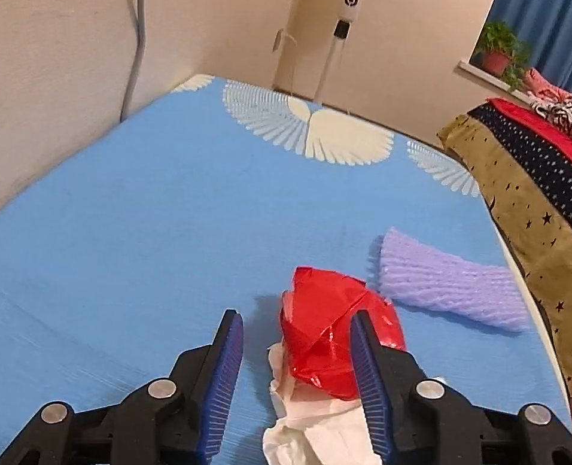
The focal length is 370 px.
1. How far away from the viewer does the crumpled red wrapper sit in centimeters? Leave out the unit.
19.0
2. Let me know the depth of the blue table seen at (89,257). Use centimeters. Leave out the unit.
21.9
3. Can you see the white paper?
Yes
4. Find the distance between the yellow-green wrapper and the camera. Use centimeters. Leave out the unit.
Can't see any yellow-green wrapper
